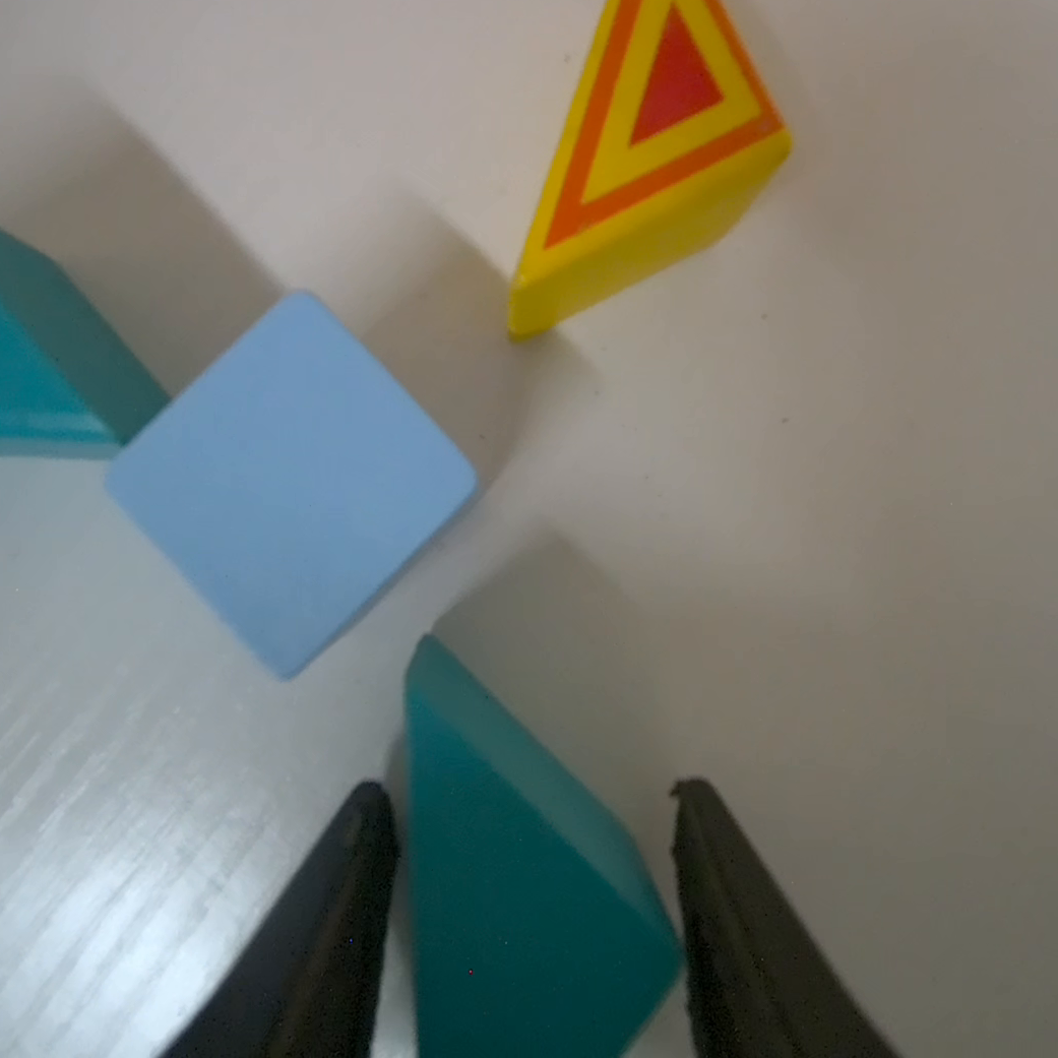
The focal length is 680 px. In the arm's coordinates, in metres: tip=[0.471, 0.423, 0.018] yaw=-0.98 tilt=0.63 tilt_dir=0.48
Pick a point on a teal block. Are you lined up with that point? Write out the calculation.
Teal block: pixel (544, 937)
Where the gripper would land if it went straight down: (517, 830)
Gap right in the picture ≈ 0.001 m
Gap up in the picture ≈ -0.003 m
Picture right, in the arm's axes = (cos(yaw), sin(yaw)) = (cos(-0.98), sin(-0.98)) = (0.557, -0.830)
Picture up, in the arm's axes = (-sin(yaw), cos(yaw)) = (0.830, 0.557)
Move = gap right × picture right + gap up × picture up = 0.001 × (0.557, -0.830) + (-0.003) × (0.830, 0.557) = (-0.002, -0.003) m
Target = tip + move = (0.471, 0.423) + (-0.002, -0.003) = (0.469, 0.420) m
Length of the move = √((-0.002)² + (-0.003)²) = 0.004 m
Lined up (within 0.02 m)? 0.004 < 0.02, so yes
